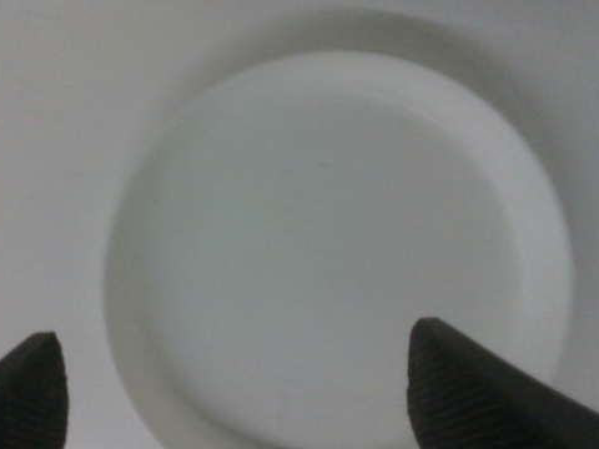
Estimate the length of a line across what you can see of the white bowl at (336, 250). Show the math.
True span ≈ 18.3 cm
Edge pixels: (109, 250), (569, 250)
Span in pixels = 569 − 109 = 460 px
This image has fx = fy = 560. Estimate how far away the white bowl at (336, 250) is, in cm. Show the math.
Distance from the camera = focal length × true span / span in pixels = 560 × 18.3 / 460 = 22.3 cm
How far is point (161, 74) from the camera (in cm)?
22.5
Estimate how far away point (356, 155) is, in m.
0.228
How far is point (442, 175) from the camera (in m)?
0.229
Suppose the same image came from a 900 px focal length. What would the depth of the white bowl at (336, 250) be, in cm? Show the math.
Distance from the camera = focal length × true span / span in pixels = 900 × 18.3 / 460 = 35.8 cm
